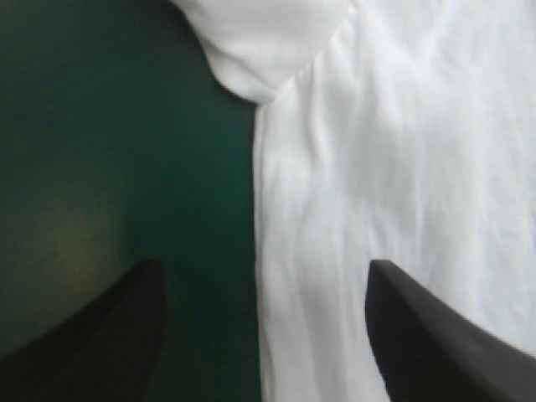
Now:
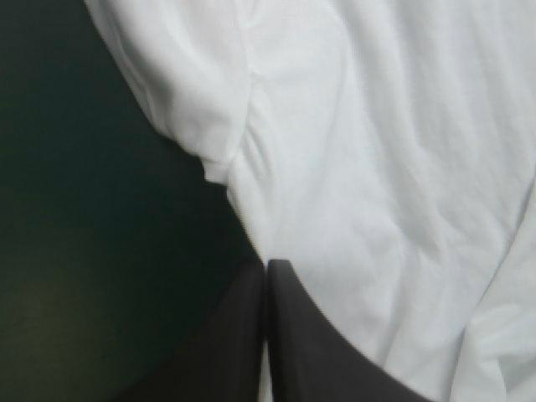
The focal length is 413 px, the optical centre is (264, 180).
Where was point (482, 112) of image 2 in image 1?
out of view
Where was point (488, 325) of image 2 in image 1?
out of view
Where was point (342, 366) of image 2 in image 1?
on the gripper
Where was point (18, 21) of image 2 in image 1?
out of view
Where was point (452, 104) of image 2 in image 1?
out of view
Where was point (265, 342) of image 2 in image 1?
on the gripper
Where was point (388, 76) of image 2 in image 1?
out of view
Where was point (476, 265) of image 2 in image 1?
out of view
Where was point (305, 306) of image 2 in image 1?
on the gripper
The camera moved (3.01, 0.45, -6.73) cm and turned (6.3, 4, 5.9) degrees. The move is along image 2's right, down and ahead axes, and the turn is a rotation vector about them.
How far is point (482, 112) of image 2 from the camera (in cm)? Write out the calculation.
Same point in image 1: out of view, so can't triangulate
Depth by eye ≈ 21.5 cm
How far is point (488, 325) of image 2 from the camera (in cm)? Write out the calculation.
Same point in image 1: out of view, so can't triangulate
Depth by eye ≈ 21.2 cm
